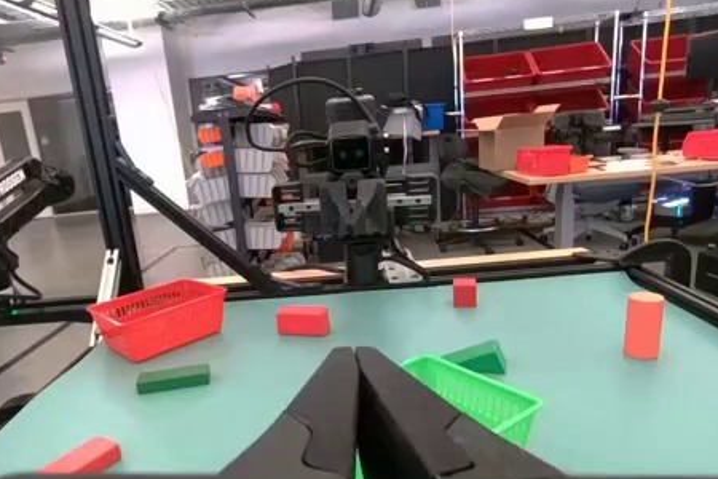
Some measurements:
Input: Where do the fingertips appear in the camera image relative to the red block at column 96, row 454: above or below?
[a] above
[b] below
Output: [a] above
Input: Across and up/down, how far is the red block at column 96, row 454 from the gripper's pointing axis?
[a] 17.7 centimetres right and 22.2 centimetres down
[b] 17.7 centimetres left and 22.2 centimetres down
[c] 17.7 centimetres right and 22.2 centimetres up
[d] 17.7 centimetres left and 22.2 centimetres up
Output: [b] 17.7 centimetres left and 22.2 centimetres down
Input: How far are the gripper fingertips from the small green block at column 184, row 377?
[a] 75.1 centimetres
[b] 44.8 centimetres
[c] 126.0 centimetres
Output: [b] 44.8 centimetres
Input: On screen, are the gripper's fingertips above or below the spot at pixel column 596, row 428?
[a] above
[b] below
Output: [a] above
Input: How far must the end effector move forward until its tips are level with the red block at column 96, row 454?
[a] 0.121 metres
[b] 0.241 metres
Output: [b] 0.241 metres
